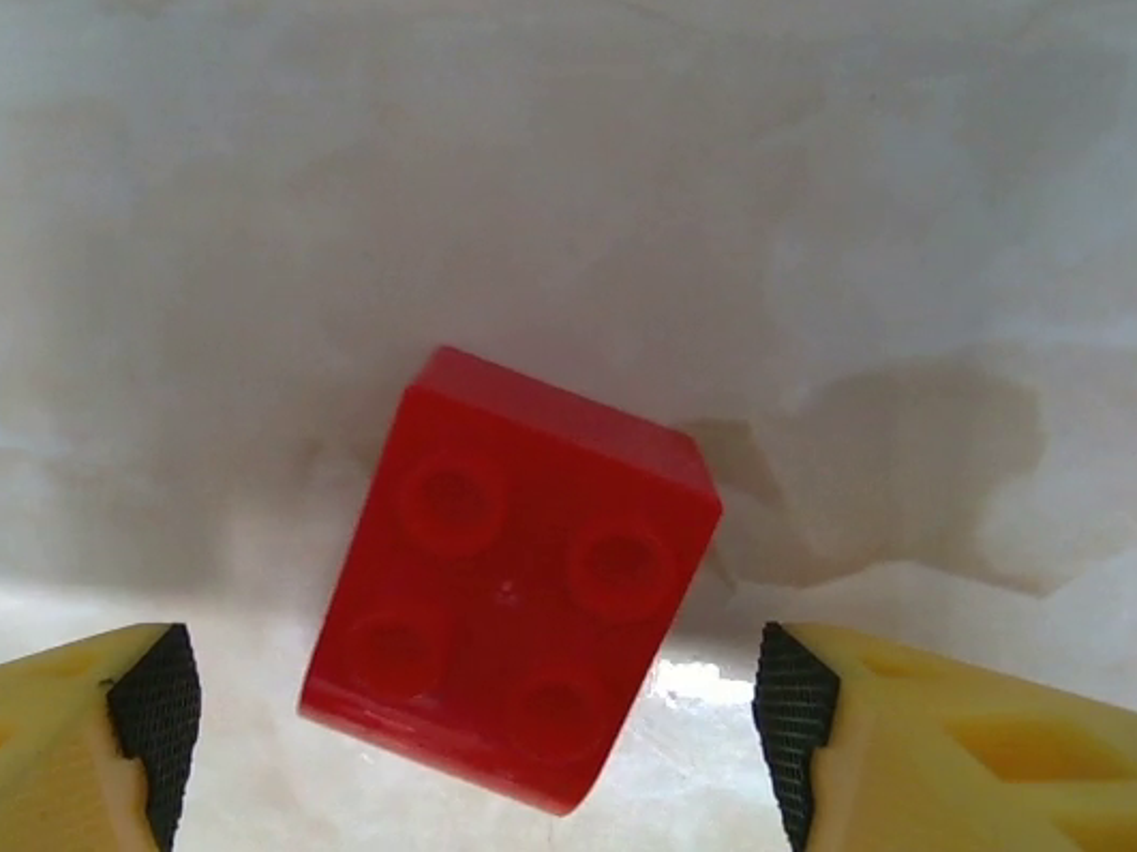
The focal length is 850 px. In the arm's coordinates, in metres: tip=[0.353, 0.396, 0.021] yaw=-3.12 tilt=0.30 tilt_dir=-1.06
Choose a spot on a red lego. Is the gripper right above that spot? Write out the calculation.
Red lego: pixel (514, 579)
Where the gripper would land: (479, 665)
Gap right in the image ≈ 0.004 m
Gap up in the image ≈ 0.016 m
Image right, in the arm's axes = (cos(yaw), sin(yaw)) = (cos(-3.12), sin(-3.12)) = (-1.000, -0.022)
Image up, in the arm's axes = (-sin(yaw), cos(yaw)) = (0.022, -1.000)
Move = gap right × image right + gap up × image up = 0.004 × (-1.000, -0.022) + 0.016 × (0.022, -1.000) = (-0.004, -0.016) m
Target = tip + move = (0.353, 0.396) + (-0.004, -0.016) = (0.349, 0.380) m
Distance to move = √((-0.004)² + (-0.016)²) = 0.016 m
Lined up (within 0.02 m)? 0.016 < 0.02, so yes
